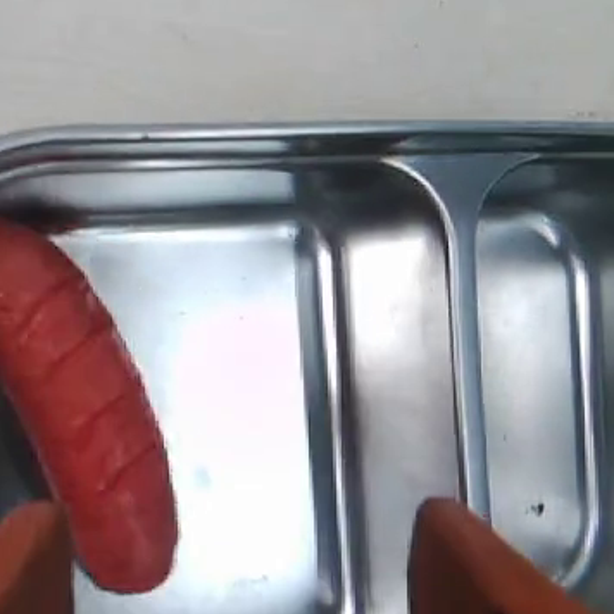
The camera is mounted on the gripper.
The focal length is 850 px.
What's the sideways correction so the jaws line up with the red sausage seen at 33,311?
Left by 4.4 cm

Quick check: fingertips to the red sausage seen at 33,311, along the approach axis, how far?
Around 7.1 cm

